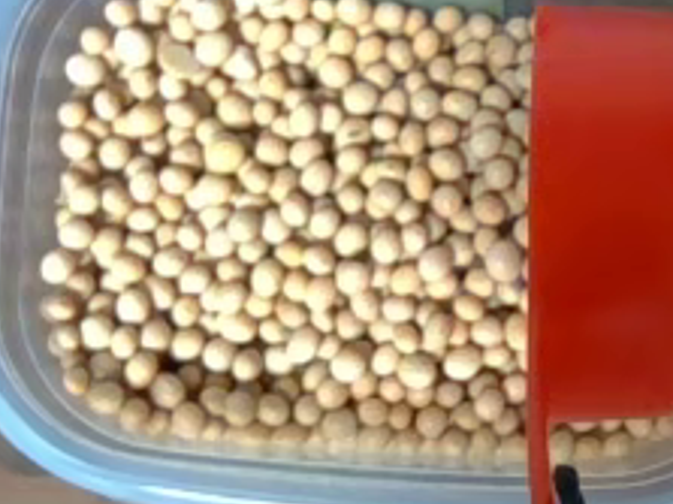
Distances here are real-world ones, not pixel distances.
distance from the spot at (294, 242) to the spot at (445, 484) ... 5.9 centimeters
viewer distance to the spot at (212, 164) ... 20.9 centimeters
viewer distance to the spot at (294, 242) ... 20.6 centimeters
